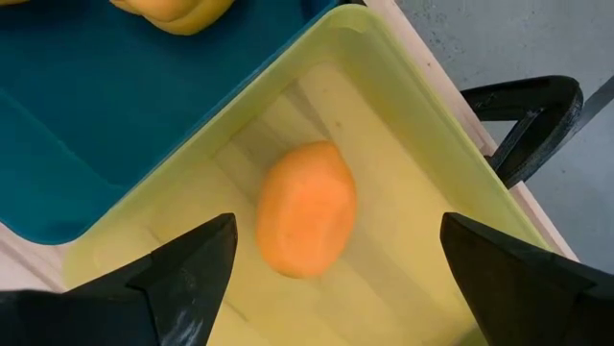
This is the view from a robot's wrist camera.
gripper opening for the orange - 5.1 centimetres.
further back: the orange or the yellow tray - The yellow tray.
